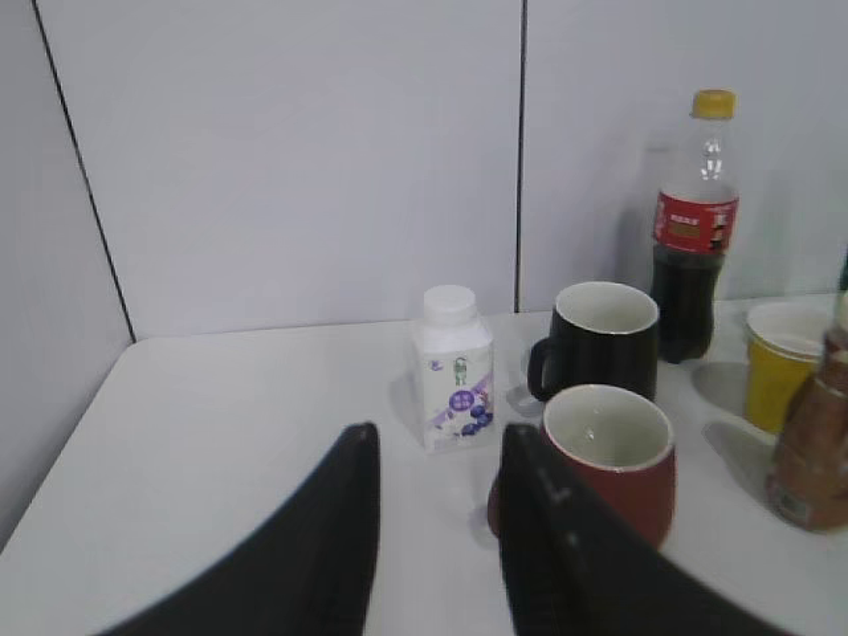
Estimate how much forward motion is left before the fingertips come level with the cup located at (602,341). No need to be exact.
35 cm
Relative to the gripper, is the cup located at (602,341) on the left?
nope
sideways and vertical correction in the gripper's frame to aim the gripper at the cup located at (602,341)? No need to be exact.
right 13 cm, down 14 cm
